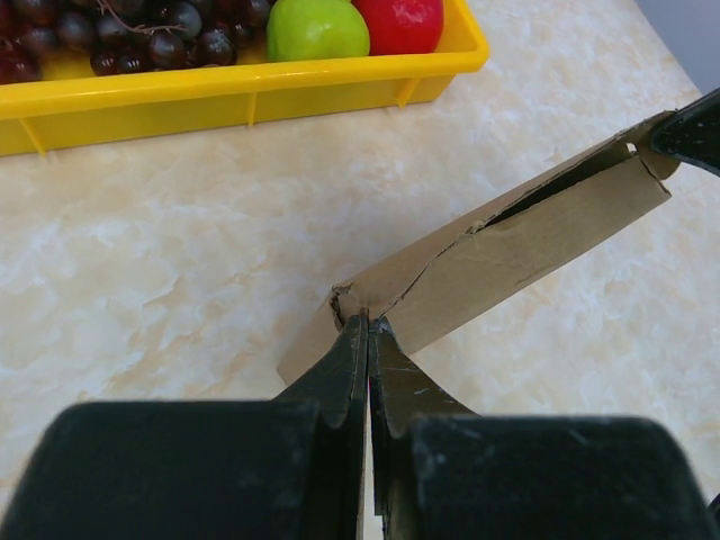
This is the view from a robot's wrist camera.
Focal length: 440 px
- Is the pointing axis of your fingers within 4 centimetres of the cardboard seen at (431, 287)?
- yes
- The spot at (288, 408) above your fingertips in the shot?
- No.
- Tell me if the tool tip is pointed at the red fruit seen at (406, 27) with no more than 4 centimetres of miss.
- yes
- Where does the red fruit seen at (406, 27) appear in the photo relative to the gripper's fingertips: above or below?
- In the photo, the red fruit seen at (406, 27) is above the gripper's fingertips.
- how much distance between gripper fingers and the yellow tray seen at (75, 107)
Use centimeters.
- It's 19.6 centimetres.
